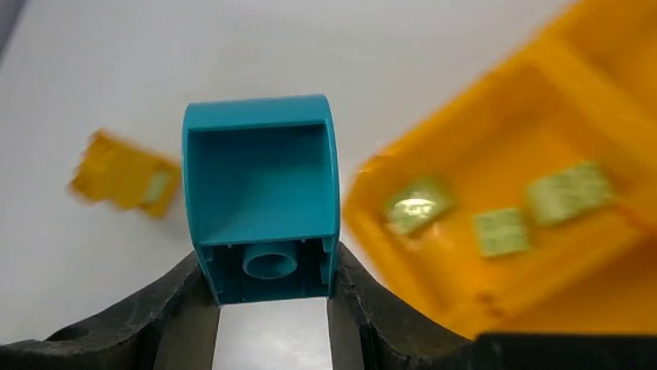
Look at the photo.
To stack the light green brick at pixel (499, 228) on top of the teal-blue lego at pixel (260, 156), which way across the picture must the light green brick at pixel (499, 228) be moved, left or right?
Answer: left
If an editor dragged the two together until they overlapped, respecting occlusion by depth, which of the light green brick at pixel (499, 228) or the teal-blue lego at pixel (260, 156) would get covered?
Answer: the light green brick
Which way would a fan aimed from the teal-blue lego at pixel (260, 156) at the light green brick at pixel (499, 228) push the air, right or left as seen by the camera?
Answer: right
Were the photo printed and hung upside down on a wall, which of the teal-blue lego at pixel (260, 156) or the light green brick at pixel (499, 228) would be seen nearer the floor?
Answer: the teal-blue lego
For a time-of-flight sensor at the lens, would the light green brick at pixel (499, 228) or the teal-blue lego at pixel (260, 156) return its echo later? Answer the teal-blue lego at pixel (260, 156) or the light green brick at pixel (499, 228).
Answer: the light green brick
